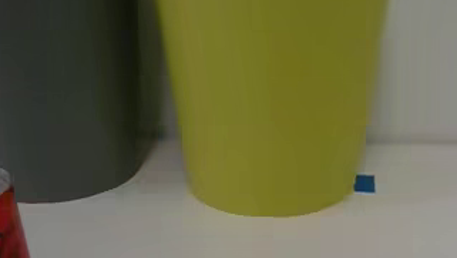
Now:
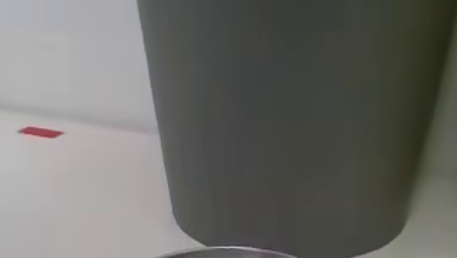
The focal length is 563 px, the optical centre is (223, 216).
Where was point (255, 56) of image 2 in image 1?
[8, 79]
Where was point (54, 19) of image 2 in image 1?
out of view
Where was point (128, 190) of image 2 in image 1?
out of view
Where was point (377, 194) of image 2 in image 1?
[105, 153]
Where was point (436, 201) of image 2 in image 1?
[162, 157]
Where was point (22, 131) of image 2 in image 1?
out of view
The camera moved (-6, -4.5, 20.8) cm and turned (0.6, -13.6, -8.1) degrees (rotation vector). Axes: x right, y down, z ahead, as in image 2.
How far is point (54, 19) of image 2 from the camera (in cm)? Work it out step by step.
Match in image 1: out of view, so can't triangulate
Depth by eye: about 51.5 cm
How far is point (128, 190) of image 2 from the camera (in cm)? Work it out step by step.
Match in image 1: out of view, so can't triangulate
Depth by eye: about 40.9 cm
